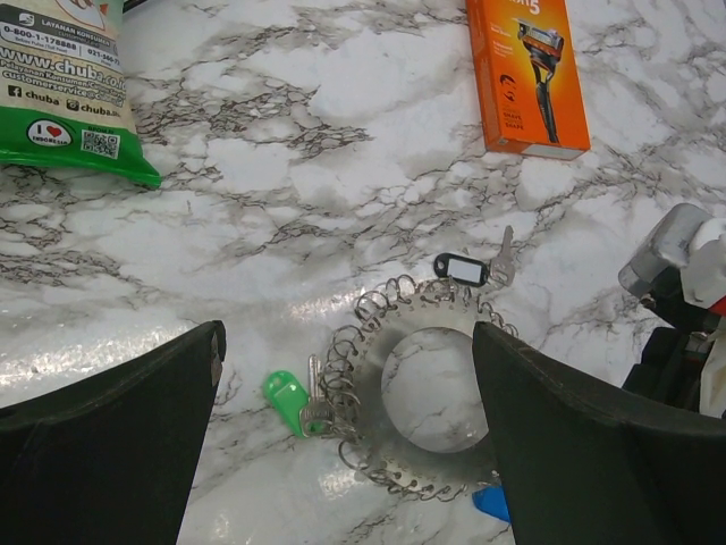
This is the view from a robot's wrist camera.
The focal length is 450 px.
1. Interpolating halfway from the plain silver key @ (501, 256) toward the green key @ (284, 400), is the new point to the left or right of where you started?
left
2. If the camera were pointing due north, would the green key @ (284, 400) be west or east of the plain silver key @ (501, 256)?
west
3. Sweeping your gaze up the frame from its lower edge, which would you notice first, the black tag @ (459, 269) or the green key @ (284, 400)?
the green key
